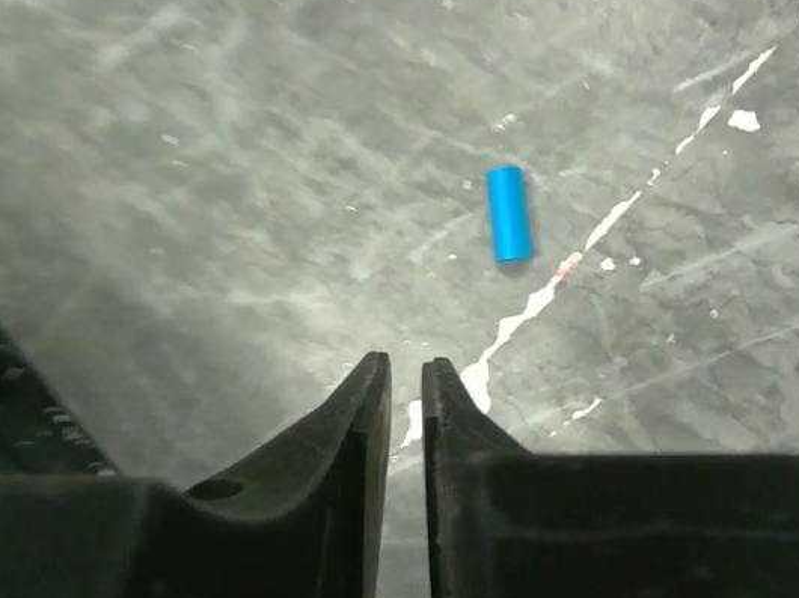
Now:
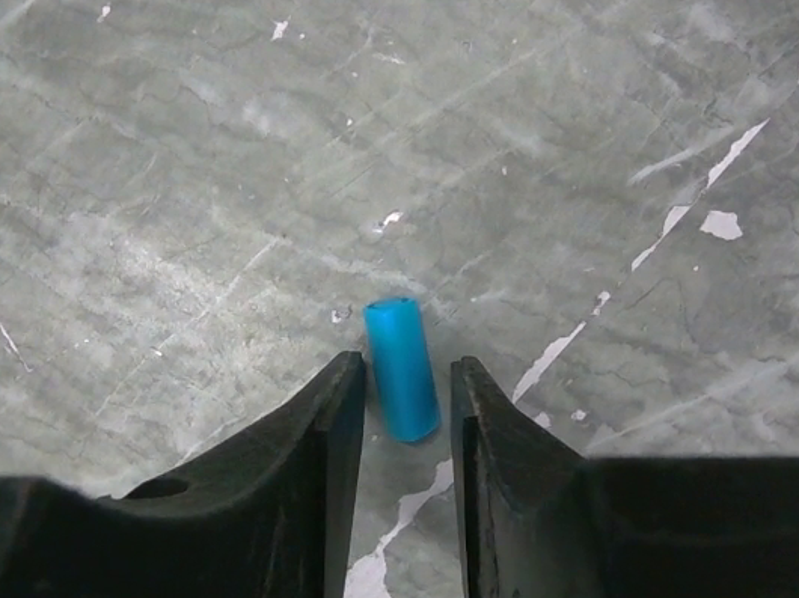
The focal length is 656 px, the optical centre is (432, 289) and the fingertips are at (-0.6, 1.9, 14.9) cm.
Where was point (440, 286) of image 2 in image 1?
[539, 164]
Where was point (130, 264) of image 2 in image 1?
[342, 149]
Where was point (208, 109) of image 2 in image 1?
[400, 51]
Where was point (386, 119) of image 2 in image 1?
[510, 54]
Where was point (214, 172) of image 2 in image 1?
[400, 90]
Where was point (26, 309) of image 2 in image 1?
[275, 179]
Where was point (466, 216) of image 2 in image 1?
[559, 116]
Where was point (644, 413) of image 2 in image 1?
[685, 261]
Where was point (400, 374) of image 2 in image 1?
[506, 216]
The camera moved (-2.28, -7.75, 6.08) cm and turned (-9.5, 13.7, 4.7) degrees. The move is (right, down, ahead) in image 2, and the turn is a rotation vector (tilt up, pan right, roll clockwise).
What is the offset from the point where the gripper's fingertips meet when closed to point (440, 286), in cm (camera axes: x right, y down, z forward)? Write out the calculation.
In image 1: (539, 164)
Lens distortion: small
Without the rotation = (539, 164) rotated by (9.5, -13.7, -4.7) degrees = (367, 45)
Disparity in y = 45 - 286 = -241 px
Pixels from centre = 45 - 289 = -244 px
Depth = (focal length · move down - pixels from centre · move ahead) / disparity = (656 · (-7.75) - (-244) · 6.08) / (-241) = (-5084 - (-1483.52)) / (-241) = -3600.48 / (-241) = 14.9 cm
Right of the camera = (x - centre x) · depth / focal length = (440 - 432) · 14.9 / 656 = 0.2 cm
Down from the camera = (y - centre y) · depth / focal length = (286 - 289) · 14.9 / 656 = -0.1 cm
Offset = (right, down, depth) - fingertips = (0.2, -0.1, 14.9) - (-0.6, 1.9, 14.9) = (0.8, -2.0, 0.0) cm
Between the fingers? maybe
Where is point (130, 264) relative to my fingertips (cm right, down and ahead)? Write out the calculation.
In image 1: (342, 149)
Lens distortion: small
Without the rotation = (342, 149) rotated by (9.5, -13.7, -4.7) degrees = (146, 31)
Disparity in y = 31 - 264 = -233 px
Pixels from centre = 31 - 289 = -258 px
Depth = (focal length · move down - pixels from centre · move ahead) / disparity = (656 · (-7.75) - (-258) · 6.08) / (-233) = (-5084 - (-1568.64)) / (-233) = -3515.36 / (-233) = 15.1 cm
Right of the camera = (x - centre x) · depth / focal length = (130 - 432) · 15.1 / 656 = -7.0 cm
Down from the camera = (y - centre y) · depth / focal length = (264 - 289) · 15.1 / 656 = -0.6 cm
Offset = (right, down, depth) - fingertips = (-7.0, -0.6, 15.1) - (-0.6, 1.9, 14.9) = (-6.4, -2.5, 0.2) cm
Between the fingers? no
